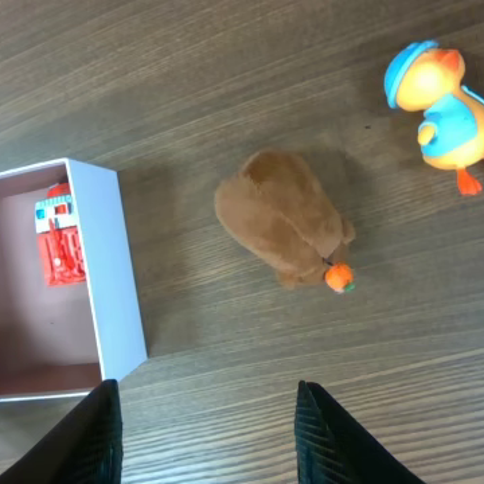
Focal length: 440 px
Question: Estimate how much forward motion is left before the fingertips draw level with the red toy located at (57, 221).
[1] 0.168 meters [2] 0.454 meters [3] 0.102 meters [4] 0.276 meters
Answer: [4] 0.276 meters

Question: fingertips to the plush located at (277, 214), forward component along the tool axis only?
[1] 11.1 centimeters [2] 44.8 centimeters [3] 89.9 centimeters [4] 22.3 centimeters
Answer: [4] 22.3 centimeters

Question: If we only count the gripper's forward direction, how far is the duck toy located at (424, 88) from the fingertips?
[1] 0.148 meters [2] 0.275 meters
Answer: [2] 0.275 meters

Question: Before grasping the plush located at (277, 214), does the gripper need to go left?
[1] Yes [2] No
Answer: [2] No

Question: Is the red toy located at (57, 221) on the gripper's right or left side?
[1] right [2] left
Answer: [2] left

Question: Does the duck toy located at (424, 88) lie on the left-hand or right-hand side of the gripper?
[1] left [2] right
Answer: [2] right

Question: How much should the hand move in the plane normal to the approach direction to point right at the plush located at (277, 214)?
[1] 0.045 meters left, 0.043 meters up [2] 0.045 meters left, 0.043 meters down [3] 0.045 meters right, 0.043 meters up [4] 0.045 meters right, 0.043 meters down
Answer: [4] 0.045 meters right, 0.043 meters down

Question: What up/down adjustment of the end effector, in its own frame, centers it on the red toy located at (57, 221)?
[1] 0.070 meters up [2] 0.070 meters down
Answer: [2] 0.070 meters down

